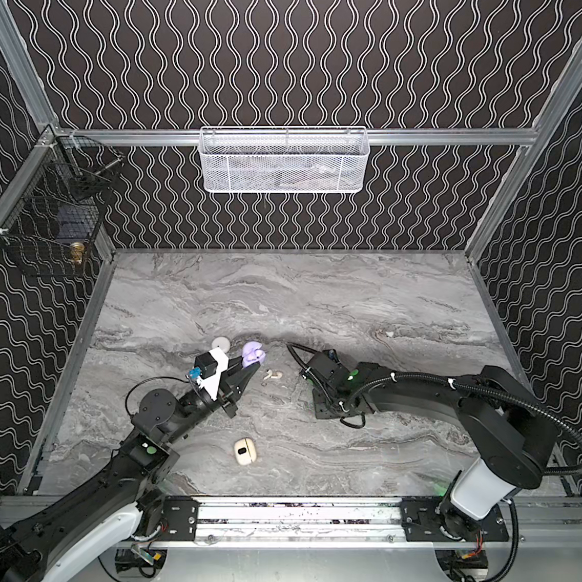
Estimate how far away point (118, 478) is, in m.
0.566
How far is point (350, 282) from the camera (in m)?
1.153
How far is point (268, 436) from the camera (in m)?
0.865
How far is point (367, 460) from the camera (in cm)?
83.6
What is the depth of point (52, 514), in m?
0.486
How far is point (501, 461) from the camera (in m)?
0.472
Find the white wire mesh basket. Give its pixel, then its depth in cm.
(270, 160), 103.9 cm
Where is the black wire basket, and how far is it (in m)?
(54, 213), 0.962 m
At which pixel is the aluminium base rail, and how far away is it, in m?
(224, 522), 0.770 m
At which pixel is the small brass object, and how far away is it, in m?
(76, 247), 0.837 m
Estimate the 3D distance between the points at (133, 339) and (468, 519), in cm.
84.0
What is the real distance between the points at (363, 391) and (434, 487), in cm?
36.4
